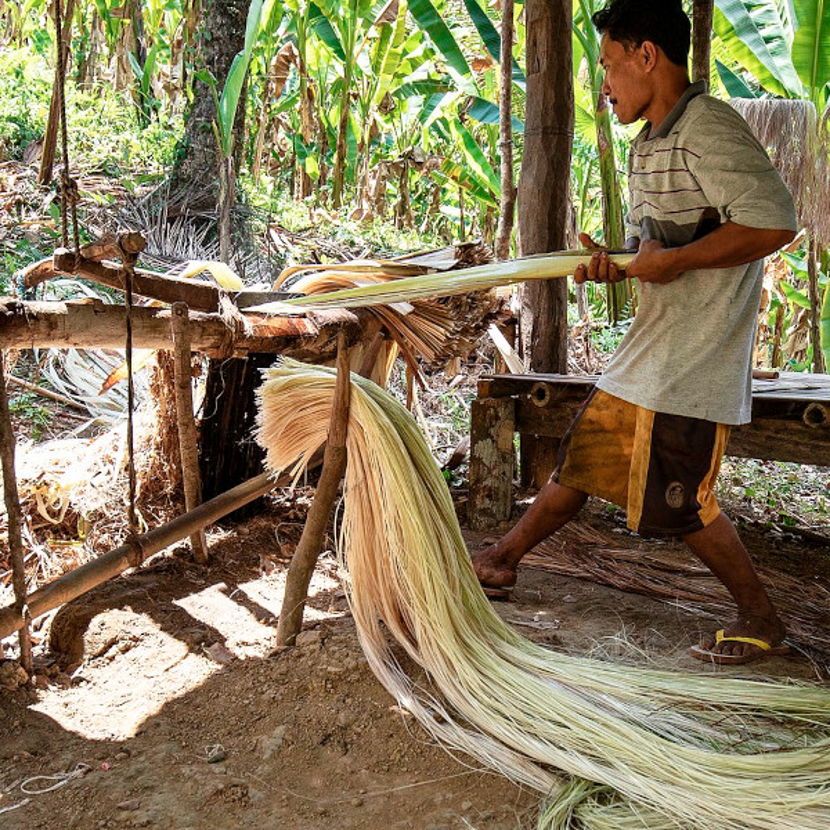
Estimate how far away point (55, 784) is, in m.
1.807
